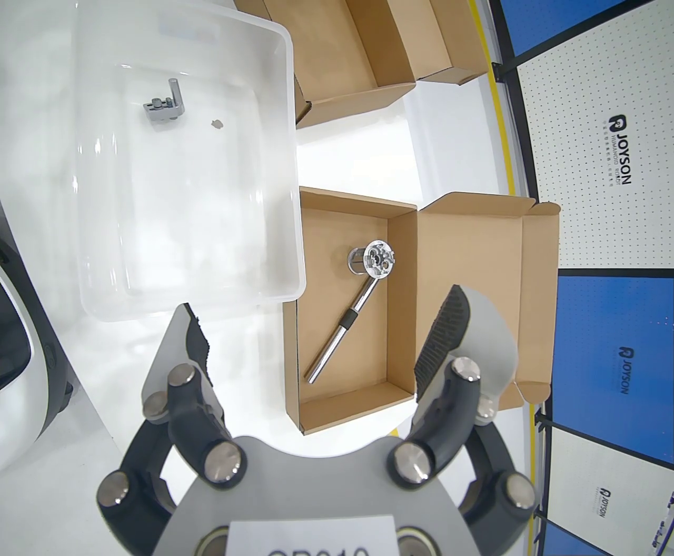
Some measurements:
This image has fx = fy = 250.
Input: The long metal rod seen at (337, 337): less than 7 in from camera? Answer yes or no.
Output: no
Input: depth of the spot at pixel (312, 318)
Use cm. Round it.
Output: 39 cm
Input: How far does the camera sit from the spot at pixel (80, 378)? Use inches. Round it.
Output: 10 in
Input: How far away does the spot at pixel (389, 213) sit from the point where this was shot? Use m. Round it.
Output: 0.41 m
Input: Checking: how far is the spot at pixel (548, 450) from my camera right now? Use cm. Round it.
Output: 219 cm
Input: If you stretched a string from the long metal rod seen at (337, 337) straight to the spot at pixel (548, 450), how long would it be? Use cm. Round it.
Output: 315 cm
